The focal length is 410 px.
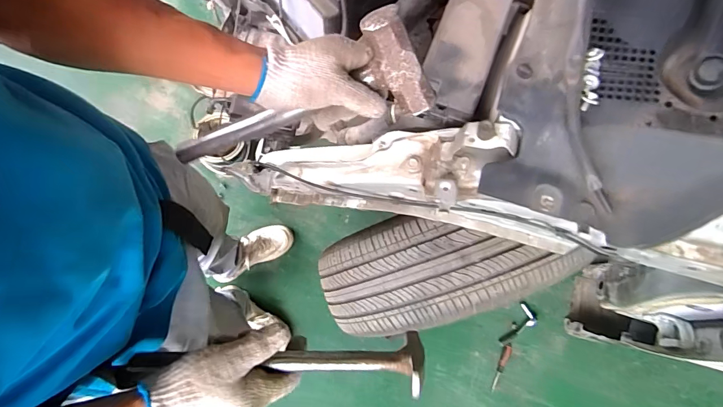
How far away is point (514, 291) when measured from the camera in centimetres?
69.9

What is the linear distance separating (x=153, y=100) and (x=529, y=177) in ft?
4.575

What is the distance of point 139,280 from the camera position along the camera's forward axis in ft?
1.319

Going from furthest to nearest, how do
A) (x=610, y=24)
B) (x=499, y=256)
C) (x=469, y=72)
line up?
(x=499, y=256), (x=469, y=72), (x=610, y=24)

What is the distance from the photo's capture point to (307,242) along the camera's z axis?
4.468 feet

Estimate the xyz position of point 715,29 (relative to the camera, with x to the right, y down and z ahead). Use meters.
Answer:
(0.385, -0.189, 0.443)

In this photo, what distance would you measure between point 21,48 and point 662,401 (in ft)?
5.348

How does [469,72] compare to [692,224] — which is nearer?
[692,224]

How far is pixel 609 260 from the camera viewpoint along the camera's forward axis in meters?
0.958

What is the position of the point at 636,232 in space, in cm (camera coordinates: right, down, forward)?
(28.7, 3.0, 42.7)

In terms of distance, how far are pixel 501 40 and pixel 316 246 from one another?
94.8cm

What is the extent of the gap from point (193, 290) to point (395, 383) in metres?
0.838

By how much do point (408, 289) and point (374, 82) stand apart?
16.62 inches

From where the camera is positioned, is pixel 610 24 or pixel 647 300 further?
pixel 647 300

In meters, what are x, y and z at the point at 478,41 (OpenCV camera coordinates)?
(0.151, -0.208, 0.524)

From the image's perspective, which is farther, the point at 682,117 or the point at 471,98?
the point at 471,98

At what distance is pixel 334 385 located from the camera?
4.087ft

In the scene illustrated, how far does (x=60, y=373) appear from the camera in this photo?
35.0cm

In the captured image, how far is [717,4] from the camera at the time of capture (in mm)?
438

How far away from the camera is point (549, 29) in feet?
1.531

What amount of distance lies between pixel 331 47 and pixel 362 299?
1.737ft

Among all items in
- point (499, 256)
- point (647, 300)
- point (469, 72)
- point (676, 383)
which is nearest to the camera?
point (469, 72)

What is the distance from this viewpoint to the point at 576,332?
1.008 metres
